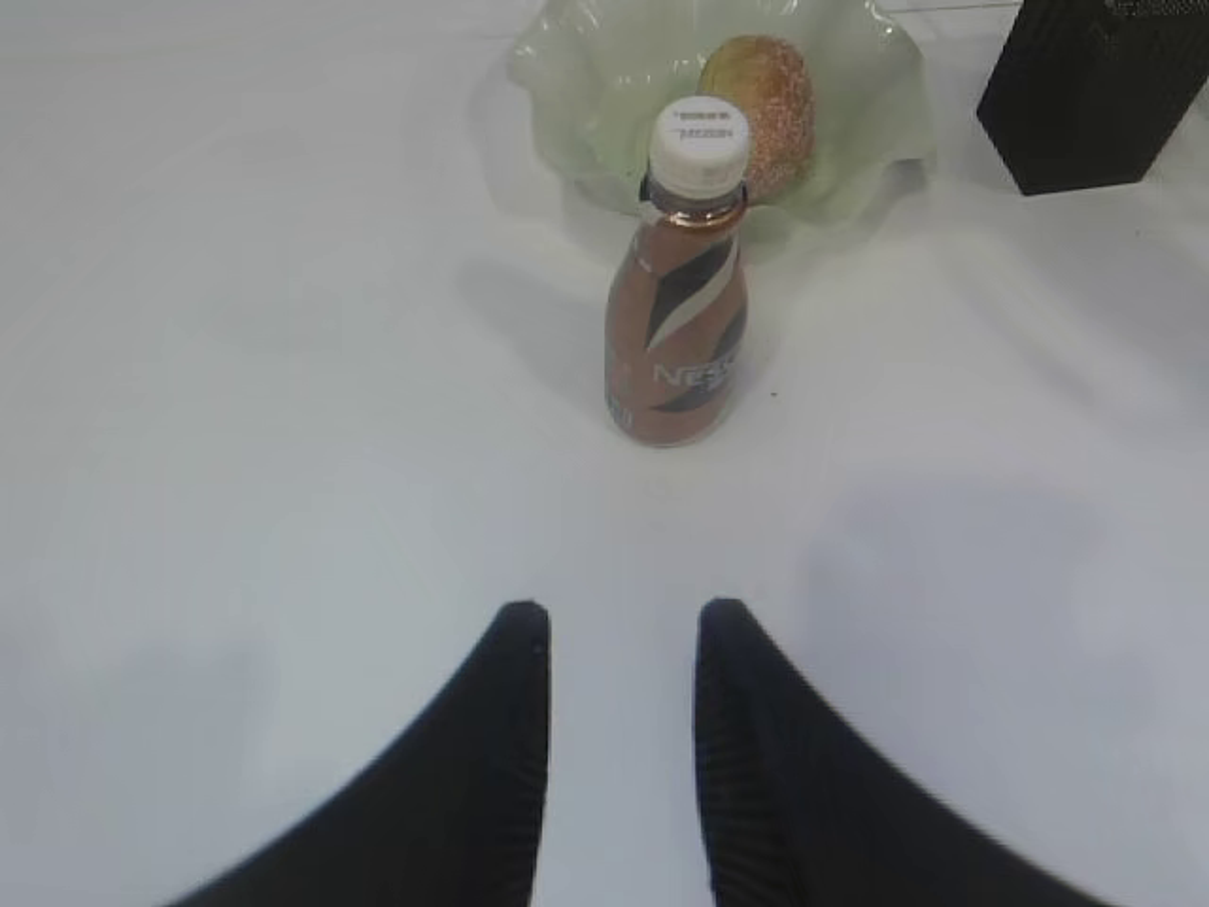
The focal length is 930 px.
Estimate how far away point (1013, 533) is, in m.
0.406
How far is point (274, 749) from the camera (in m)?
0.354
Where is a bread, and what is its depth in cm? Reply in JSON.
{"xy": [758, 74], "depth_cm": 47.2}
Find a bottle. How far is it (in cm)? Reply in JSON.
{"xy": [677, 297], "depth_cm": 34.3}
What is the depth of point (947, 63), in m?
0.576
